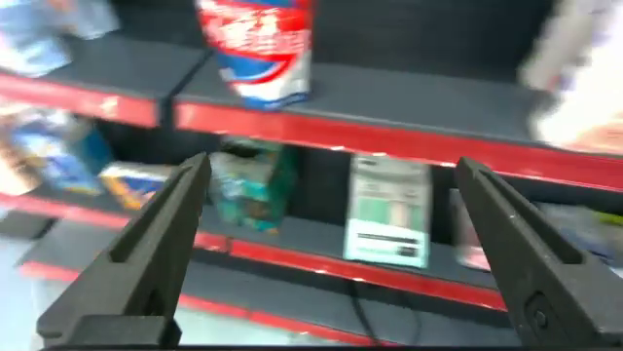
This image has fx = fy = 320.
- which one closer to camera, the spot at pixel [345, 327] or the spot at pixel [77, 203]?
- the spot at pixel [77, 203]
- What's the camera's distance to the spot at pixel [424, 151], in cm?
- 41.8 cm
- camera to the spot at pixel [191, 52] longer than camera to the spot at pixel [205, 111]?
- yep
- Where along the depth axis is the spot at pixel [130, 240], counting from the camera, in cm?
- 9.5 cm
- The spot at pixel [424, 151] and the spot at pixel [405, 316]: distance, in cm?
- 71.2 cm
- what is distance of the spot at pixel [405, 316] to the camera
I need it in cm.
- 95.9 cm
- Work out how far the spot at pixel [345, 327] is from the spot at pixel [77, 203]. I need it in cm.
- 78.4 cm
